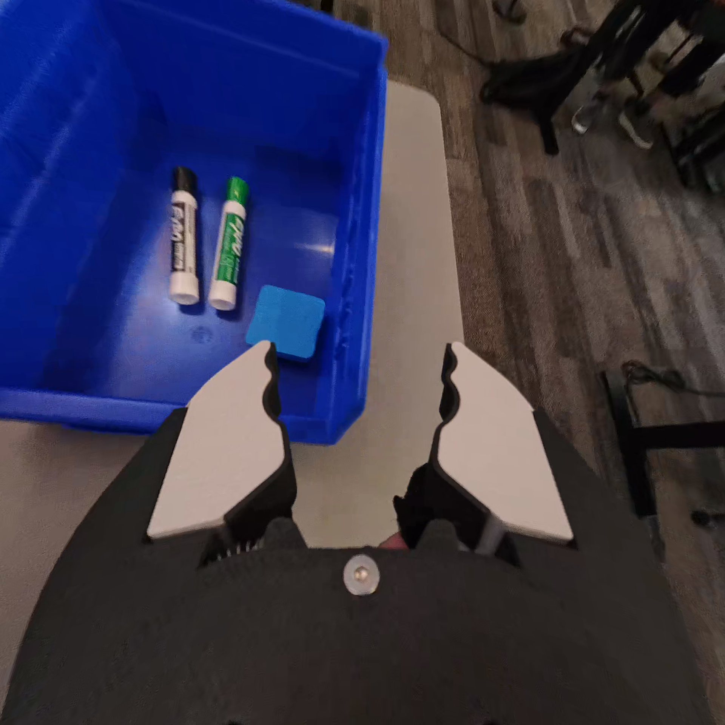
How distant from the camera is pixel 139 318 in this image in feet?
0.738

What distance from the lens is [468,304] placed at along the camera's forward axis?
1.248 m

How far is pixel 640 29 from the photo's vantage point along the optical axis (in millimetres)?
1445

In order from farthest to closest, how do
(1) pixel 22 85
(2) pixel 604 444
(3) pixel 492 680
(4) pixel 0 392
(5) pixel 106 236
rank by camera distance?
(2) pixel 604 444 → (5) pixel 106 236 → (1) pixel 22 85 → (4) pixel 0 392 → (3) pixel 492 680

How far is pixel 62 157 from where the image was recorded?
0.660 feet

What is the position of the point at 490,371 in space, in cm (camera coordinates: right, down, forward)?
(4.5, 0.3, 10.8)

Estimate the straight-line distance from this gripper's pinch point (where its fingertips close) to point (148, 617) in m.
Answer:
0.114

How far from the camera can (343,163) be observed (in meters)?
0.309

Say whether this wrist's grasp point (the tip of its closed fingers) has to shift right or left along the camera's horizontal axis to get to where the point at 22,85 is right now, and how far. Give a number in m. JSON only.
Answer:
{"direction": "left", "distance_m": 0.192}

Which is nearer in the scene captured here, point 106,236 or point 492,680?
point 492,680

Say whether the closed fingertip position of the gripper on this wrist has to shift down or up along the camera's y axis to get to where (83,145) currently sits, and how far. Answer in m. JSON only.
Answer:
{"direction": "up", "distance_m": 0.146}

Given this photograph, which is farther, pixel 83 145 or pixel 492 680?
pixel 83 145

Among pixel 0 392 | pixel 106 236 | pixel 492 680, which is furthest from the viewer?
pixel 106 236

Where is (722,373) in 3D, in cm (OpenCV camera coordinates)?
(174.4, 5.2, 147.5)

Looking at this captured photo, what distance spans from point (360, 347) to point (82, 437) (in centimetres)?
19.3

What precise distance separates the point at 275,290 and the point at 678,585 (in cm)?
171.1

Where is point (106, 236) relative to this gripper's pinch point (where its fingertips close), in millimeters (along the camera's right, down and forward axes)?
(-199, -90, 93)

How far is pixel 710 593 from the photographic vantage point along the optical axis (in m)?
1.114

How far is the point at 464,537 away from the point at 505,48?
286.0 centimetres

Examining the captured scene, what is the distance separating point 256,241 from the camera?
266 millimetres

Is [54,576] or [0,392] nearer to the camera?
[54,576]

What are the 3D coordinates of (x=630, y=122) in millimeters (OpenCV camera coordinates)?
(1667, -1496, 1896)

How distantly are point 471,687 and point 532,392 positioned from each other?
1.328 meters

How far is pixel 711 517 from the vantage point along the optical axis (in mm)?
1156

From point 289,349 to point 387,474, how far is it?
0.393 ft

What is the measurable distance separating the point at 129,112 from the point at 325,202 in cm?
17.4

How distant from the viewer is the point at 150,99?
0.267m
